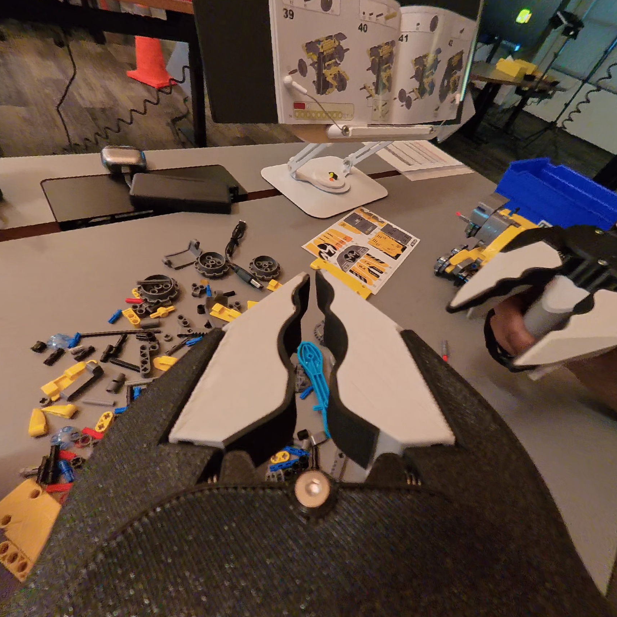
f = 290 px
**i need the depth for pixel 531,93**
350.1cm, roughly.

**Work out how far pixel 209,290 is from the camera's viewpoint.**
33.5cm from the camera.

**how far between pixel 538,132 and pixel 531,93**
About 95.8cm.

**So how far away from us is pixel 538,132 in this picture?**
420.2cm.

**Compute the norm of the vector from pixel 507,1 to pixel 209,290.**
My estimate is 691.2cm.

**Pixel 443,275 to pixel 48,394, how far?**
It's about 49.2cm.

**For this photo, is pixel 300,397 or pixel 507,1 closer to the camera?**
Pixel 300,397.

